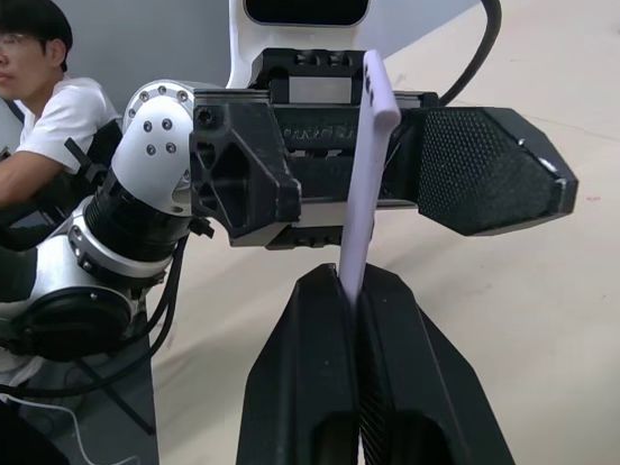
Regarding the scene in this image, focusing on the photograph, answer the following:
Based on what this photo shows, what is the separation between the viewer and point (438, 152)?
109 millimetres

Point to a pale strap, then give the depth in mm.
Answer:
[365, 176], 70 mm

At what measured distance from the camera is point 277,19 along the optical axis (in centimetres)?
14.8

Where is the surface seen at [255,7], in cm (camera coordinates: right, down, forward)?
(-1.8, -7.5, 14.4)

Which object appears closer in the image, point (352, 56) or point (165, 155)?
point (352, 56)

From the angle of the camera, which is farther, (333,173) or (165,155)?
(165,155)

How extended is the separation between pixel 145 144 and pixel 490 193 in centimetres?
18.5

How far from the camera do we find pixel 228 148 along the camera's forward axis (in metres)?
0.11

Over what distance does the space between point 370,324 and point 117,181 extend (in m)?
0.22

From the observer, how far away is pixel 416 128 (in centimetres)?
12.1

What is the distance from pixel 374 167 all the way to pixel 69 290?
0.846 feet

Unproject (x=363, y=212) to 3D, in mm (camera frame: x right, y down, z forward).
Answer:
(9, -3, 72)

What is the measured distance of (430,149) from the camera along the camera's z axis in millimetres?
113

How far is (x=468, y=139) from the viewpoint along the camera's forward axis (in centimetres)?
9.6

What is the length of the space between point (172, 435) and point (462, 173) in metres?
0.27

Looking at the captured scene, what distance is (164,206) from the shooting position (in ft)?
0.83

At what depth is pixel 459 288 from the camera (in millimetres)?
291

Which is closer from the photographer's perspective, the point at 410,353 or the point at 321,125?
the point at 410,353
